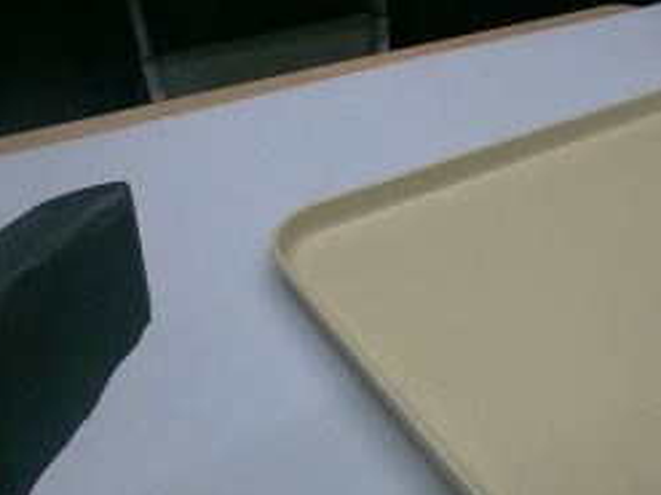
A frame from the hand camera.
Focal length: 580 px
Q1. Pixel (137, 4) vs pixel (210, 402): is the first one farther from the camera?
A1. Yes

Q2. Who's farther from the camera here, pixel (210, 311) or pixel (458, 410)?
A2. Pixel (210, 311)

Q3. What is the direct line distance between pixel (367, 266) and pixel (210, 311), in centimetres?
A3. Approximately 6.6cm

